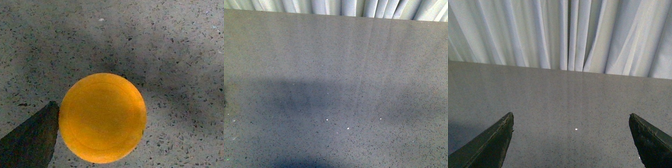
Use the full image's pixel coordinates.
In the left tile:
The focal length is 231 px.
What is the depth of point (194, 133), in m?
0.163
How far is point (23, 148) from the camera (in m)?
0.073
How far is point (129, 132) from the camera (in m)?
0.094
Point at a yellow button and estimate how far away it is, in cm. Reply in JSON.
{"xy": [102, 117], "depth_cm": 9.6}
